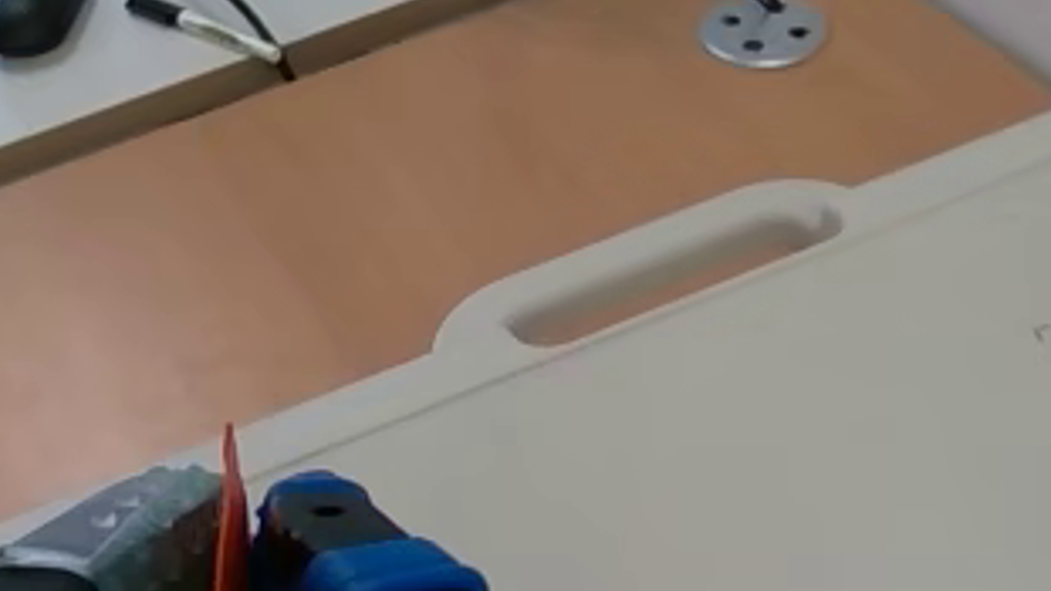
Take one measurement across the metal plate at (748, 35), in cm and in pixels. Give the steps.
Physical span: about 7.3 cm
Edges: (701, 29), (825, 36)
Span in pixels = sqrt((825 - 701)^2 + (36 - 29)^2) = 124 px
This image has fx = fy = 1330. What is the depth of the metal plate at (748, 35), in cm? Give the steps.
Distance = focal length * physical span / span in pixels = 1330 * 7.3 / 124 = 78.3 cm
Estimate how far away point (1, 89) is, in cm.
84.7
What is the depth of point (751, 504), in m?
0.321
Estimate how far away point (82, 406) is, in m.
0.686
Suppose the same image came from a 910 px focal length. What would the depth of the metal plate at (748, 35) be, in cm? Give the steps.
Distance = focal length * physical span / span in pixels = 910 * 7.3 / 124 = 53.6 cm
